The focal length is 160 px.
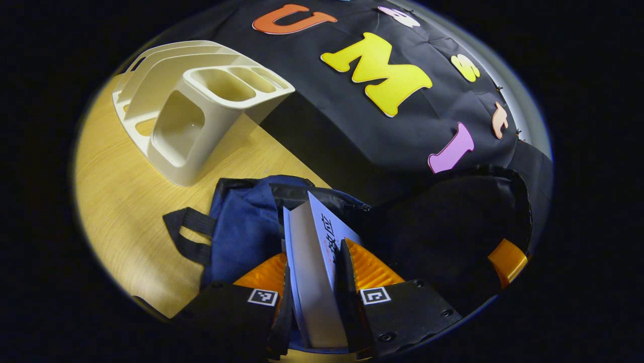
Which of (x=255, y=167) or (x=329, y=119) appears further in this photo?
(x=329, y=119)

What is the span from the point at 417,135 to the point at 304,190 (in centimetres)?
49.0

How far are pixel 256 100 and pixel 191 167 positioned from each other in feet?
0.37

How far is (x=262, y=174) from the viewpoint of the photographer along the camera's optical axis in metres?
0.32

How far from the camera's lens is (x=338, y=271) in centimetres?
10.1

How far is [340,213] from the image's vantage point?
24.2cm

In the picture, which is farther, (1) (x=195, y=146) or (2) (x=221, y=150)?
(2) (x=221, y=150)

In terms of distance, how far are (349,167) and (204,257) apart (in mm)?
511

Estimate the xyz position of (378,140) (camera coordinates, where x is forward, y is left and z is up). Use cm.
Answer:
(49.7, -19.4, 16.4)

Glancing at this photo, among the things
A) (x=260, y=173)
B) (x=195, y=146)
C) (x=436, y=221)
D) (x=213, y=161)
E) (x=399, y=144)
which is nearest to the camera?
(x=195, y=146)

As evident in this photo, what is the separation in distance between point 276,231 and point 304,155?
0.39m

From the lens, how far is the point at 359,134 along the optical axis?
0.50 metres

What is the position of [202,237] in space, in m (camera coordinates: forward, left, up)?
(0.125, 0.126, -0.065)

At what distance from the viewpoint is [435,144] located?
46.6 cm

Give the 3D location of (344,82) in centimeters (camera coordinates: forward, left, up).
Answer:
(42.6, -7.8, 38.0)

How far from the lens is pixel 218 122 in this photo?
11.5 cm

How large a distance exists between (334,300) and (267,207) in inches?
6.23

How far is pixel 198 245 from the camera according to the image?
0.360 ft

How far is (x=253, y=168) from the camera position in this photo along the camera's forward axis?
0.31 metres

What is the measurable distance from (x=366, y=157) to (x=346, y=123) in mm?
146

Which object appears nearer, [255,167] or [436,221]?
[436,221]

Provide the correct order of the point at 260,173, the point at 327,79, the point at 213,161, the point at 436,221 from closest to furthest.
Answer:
1. the point at 436,221
2. the point at 213,161
3. the point at 260,173
4. the point at 327,79

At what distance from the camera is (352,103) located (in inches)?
18.07
